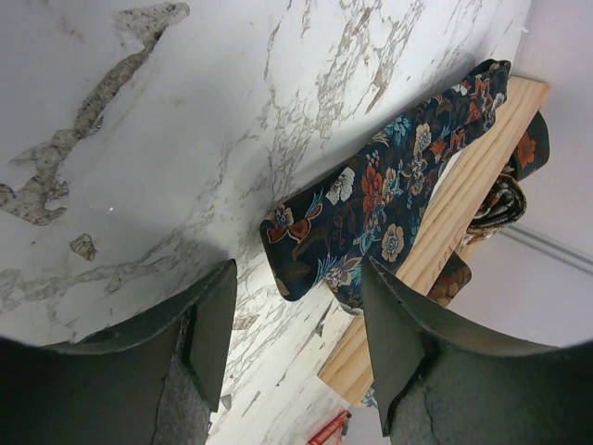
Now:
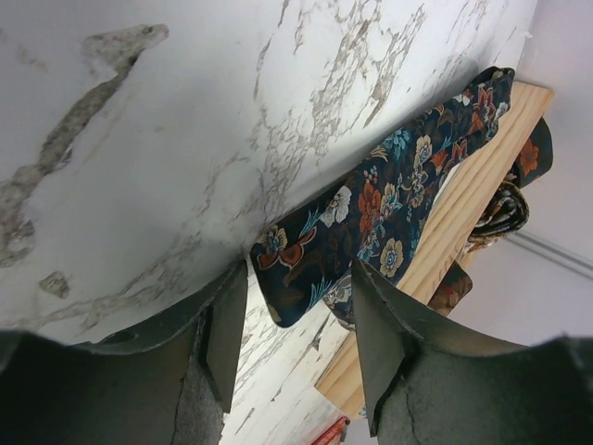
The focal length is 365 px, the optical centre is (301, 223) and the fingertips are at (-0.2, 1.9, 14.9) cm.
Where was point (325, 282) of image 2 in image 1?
[331, 258]
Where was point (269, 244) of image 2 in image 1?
[277, 221]
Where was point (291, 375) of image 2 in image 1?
[295, 361]
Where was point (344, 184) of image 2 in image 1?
[347, 165]
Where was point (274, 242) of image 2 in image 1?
[282, 220]
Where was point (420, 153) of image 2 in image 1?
[419, 140]
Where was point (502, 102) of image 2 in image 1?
[499, 93]
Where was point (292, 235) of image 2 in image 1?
[298, 215]
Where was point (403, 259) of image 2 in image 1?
[404, 244]
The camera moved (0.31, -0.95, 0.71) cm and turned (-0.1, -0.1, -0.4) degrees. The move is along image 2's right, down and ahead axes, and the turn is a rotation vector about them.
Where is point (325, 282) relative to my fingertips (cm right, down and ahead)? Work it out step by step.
Same point in image 1: (331, 258)
Lens distortion: small
Without the rotation = (331, 258) rotated by (0.1, 0.1, 0.4) degrees = (331, 258)
Shift in y = 258 − 282 = -24 px
Pixels from centre = 258 − 223 = 35 px
Depth = (focal length × move down − pixels from centre × move ahead) ÷ shift = (365 × (-0.95) − 35 × 0.71) ÷ (-24) = (-346.75 − 24.85) ÷ (-24) = -371.6 ÷ (-24) = 15.5 cm
Right of the camera = (x − centre x) × depth ÷ focal length = (325 − 301) × 15.5 ÷ 365 = 1.0 cm
Down from the camera = (y − centre y) × depth ÷ focal length = (282 − 223) × 15.5 ÷ 365 = 2.5 cm
From the fingertips = (right, down, depth) − fingertips = (1.0, 2.5, 15.5) − (-0.2, 1.9, 14.9) = (1.2, 0.6, 0.6) cm
Between the fingers? yes
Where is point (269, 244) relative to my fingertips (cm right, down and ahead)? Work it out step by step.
Same point in image 1: (277, 221)
Lens distortion: small
Without the rotation = (277, 221) rotated by (0.1, 0.1, 0.4) degrees = (278, 220)
Shift in y = 220 − 244 = -24 px
Pixels from centre = 220 − 223 = -3 px
Depth = (focal length × move down − pixels from centre × move ahead) ÷ shift = (365 × (-0.95) − (-3) × 0.71) ÷ (-24) = (-346.75 − (-2.13)) ÷ (-24) = -344.62 ÷ (-24) = 14.4 cm
Right of the camera = (x − centre x) × depth ÷ focal length = (269 − 301) × 14.4 ÷ 365 = -1.3 cm
Down from the camera = (y − centre y) × depth ÷ focal length = (244 − 223) × 14.4 ÷ 365 = 0.8 cm
From the fingertips = (right, down, depth) − fingertips = (-1.3, 0.8, 14.4) − (-0.2, 1.9, 14.9) = (-1.1, -1.1, -0.5) cm
Between the fingers? maybe
